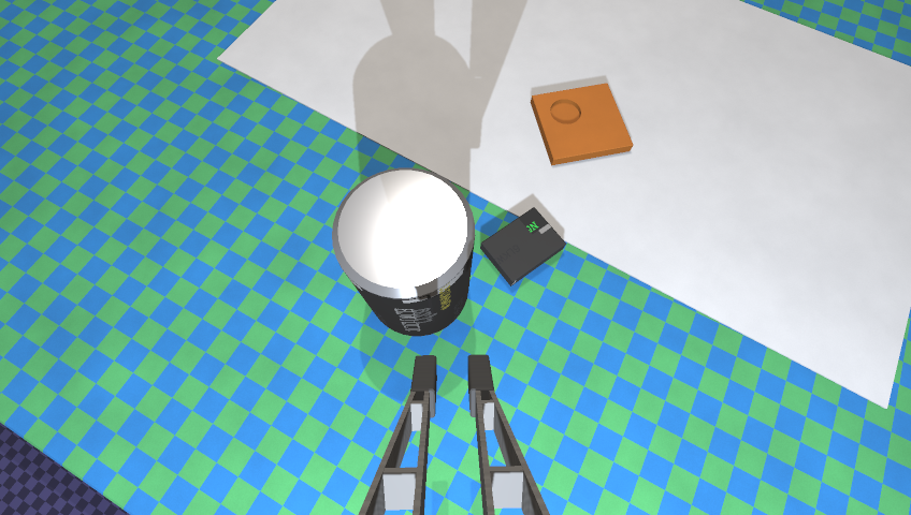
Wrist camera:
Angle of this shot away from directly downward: 21 degrees
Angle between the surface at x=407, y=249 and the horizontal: 0 degrees
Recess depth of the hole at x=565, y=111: 0.4 centimeters
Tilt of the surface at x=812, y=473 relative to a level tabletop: 0 degrees
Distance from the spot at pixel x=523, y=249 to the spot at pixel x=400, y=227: 12.7 centimeters
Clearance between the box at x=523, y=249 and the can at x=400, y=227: 1.9 centimeters
